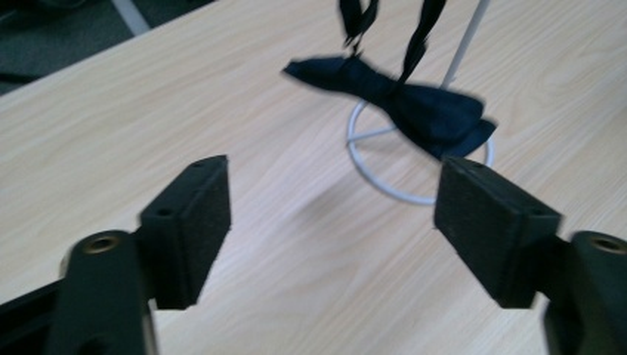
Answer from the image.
From where this photo was taken, how far away is point (604,178) (inches)? Just the number.
11.5
Guess how far point (191,33) is from the lens. I need it in inches. Just the number.
15.2
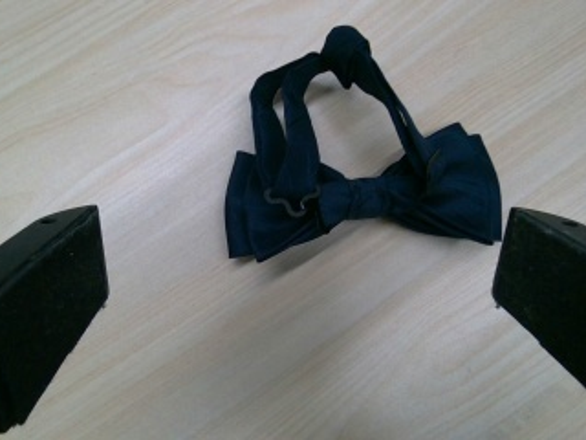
From where this photo was taken, how far away is point (68,400) (inches)? Just the number.
6.4
Guess how far point (385,129) is from the lens. I need it in inches. Just the number.
7.4
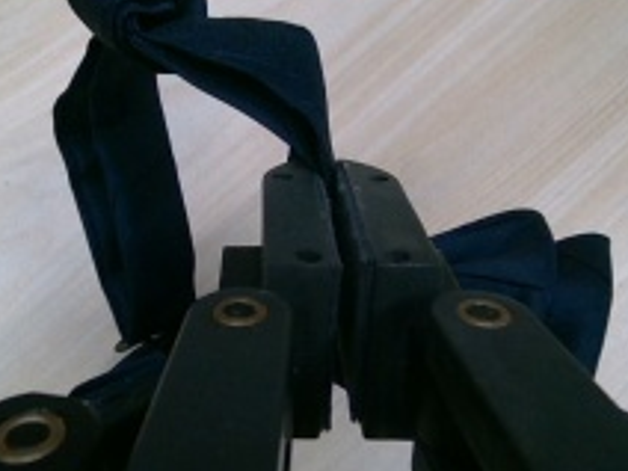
From where this photo was taken, how far away is point (392,466) (inches)? Just the number.
7.4
Guess how far point (31,226) is from the lens. I need it in inches. Just the number.
7.6
